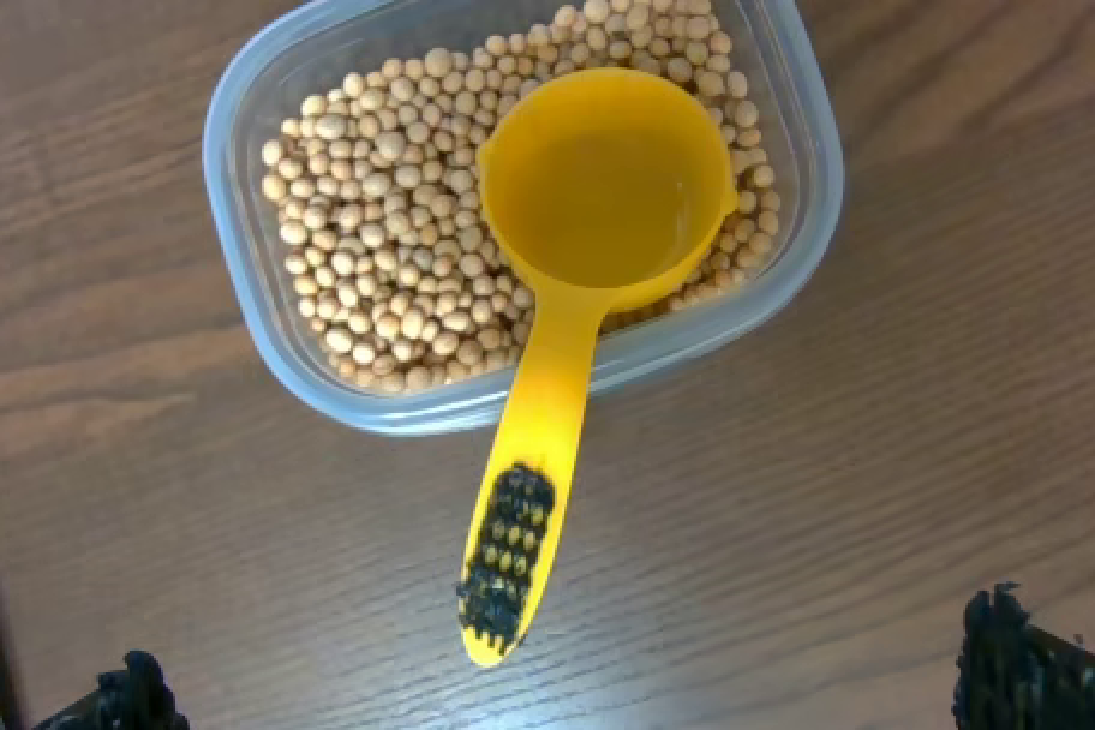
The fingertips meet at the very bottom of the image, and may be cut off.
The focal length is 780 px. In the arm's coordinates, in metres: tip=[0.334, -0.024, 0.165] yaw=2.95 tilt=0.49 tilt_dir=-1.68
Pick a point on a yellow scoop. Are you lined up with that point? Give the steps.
Yellow scoop: pixel (603, 159)
Going straight down, the gripper lands at: (564, 562)
Offset right in the picture ≈ 0.012 m
Offset up in the picture ≈ 0.117 m
Picture right, in the arm's axes = (cos(yaw), sin(yaw)) = (cos(2.95), sin(2.95)) = (-0.982, 0.190)
Picture up, in the arm's axes = (-sin(yaw), cos(yaw)) = (-0.190, -0.982)
Move = offset right × picture right + offset up × picture up = 0.012 × (-0.982, 0.190) + 0.117 × (-0.190, -0.982) = (-0.034, -0.113) m
Goal = tip + move = (0.334, -0.024) + (-0.034, -0.113) = (0.300, -0.137) m
Length of the move = √((-0.034)² + (-0.113)²) = 0.118 m
Lined up (within 0.02 m)? 0.118 ≥ 0.02, so no
